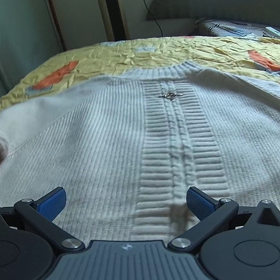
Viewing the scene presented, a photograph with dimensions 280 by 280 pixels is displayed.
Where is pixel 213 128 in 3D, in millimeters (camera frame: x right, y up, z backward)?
(97, 15, -232)

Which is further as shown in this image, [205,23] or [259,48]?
[205,23]

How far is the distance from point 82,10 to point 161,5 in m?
0.637

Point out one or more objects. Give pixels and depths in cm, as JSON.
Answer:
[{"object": "yellow bedspread", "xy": [153, 52], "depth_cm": 49.7}, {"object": "ribbed collar", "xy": [178, 69], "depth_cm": 35.8}]

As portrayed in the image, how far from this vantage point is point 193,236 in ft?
0.210

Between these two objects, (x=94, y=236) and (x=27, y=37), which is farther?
(x=27, y=37)

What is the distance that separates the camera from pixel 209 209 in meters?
0.103

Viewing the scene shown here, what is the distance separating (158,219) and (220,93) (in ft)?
0.803

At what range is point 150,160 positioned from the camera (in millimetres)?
204

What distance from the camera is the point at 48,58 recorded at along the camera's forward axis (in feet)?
3.915

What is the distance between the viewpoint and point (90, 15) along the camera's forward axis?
1.244 m

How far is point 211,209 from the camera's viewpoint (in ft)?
0.327

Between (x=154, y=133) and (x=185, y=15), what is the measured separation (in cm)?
141.3

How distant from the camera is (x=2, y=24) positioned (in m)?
0.682

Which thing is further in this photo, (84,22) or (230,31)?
(84,22)

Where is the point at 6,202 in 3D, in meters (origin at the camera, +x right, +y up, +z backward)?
(-0.158, -0.074, -0.170)

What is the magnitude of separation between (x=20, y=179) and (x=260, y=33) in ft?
4.109

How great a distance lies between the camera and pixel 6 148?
0.726 ft
